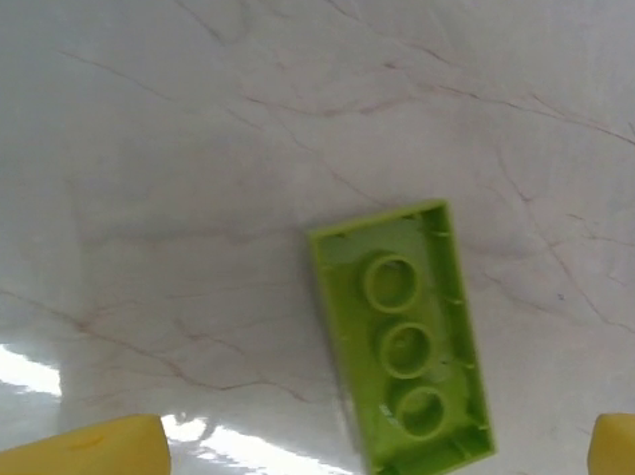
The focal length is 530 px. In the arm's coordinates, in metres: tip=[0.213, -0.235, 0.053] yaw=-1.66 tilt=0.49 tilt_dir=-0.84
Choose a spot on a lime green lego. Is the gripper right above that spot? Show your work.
Lime green lego: at (402, 347)
Going straight down, the gripper lands at: (325, 375)
Gap right in the image ≈ 0.016 m
Gap up in the image ≈ 0.008 m
Image right, in the arm's axes = (cos(yaw), sin(yaw)) = (cos(-1.66), sin(-1.66)) = (-0.089, -0.996)
Image up, in the arm's axes = (-sin(yaw), cos(yaw)) = (0.996, -0.089)
Move = gap right * image right + gap up * image up = 0.016 * (-0.089, -0.996) + 0.008 * (0.996, -0.089) = (0.007, -0.017) m
Goal = tip + move = (0.213, -0.235) + (0.007, -0.017) = (0.220, -0.252) m
Length of the move = sqrt(0.007^2 + (-0.017)^2) = 0.018 m
Lined up (within 0.02 m)? 0.018 < 0.02, so yes
